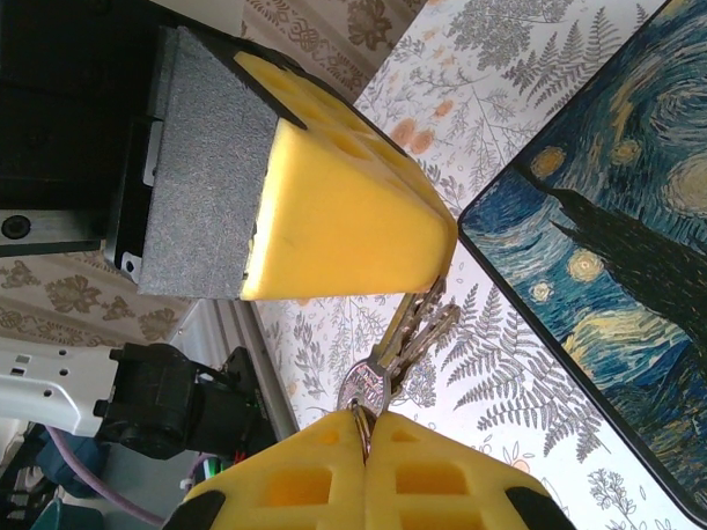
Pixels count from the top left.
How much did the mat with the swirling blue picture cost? I can't tell from the photo what the mat cost.
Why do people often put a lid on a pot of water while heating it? The lid keeps heat in, so the water boils sooner.
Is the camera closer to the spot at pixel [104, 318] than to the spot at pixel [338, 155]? No
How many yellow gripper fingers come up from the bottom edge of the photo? Two yellow fingers come up from the bottom edge.
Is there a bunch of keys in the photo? Yes, a bunch of metal keys is in view.
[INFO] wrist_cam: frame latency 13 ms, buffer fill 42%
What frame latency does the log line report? 13 ms
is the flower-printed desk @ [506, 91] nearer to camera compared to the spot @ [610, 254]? No
